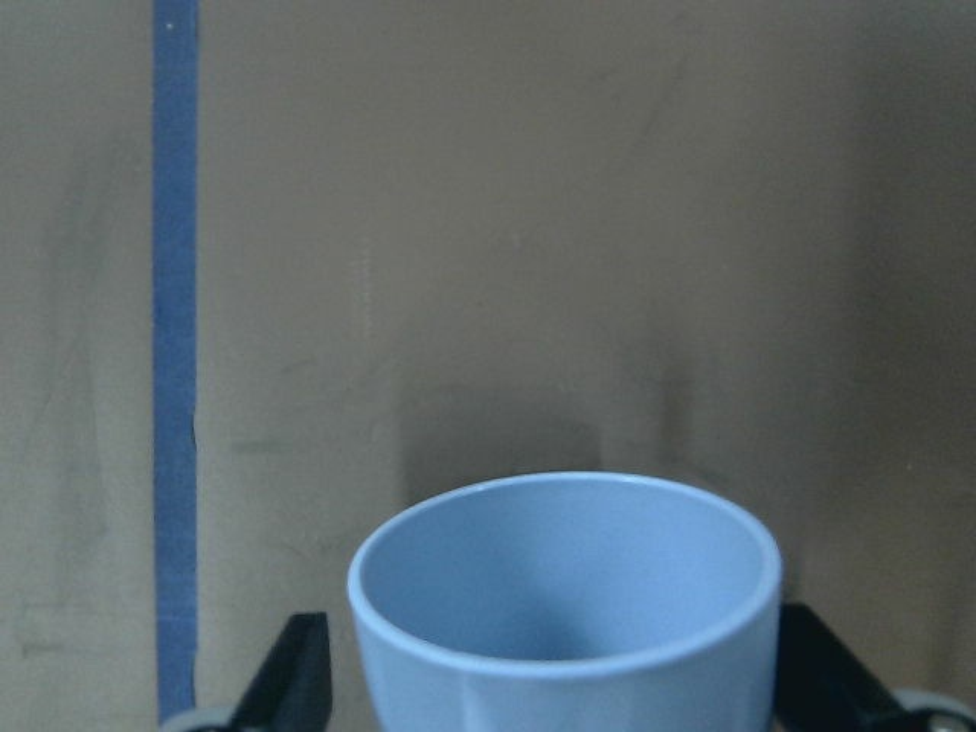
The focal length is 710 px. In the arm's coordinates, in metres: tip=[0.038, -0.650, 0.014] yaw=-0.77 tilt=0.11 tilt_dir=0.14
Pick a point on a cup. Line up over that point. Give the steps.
Cup: pixel (543, 601)
Spot straight below the gripper: (543, 623)
Error right in the image ~ 0.001 m
Error up in the image ~ 0.002 m
Image right, in the arm's axes = (cos(yaw), sin(yaw)) = (cos(-0.77), sin(-0.77)) = (0.718, -0.696)
Image up, in the arm's axes = (-sin(yaw), cos(yaw)) = (0.696, 0.718)
Move = error right * image right + error up * image up = 0.001 * (0.718, -0.696) + 0.002 * (0.696, 0.718) = (0.002, 0.001) m
New position = tip + move = (0.038, -0.650) + (0.002, 0.001) = (0.040, -0.649) m
Length of the move = sqrt(0.002**2 + 0.001**2) = 0.002 m
Already lined up (within 0.02 m)? 0.002 < 0.02, so yes
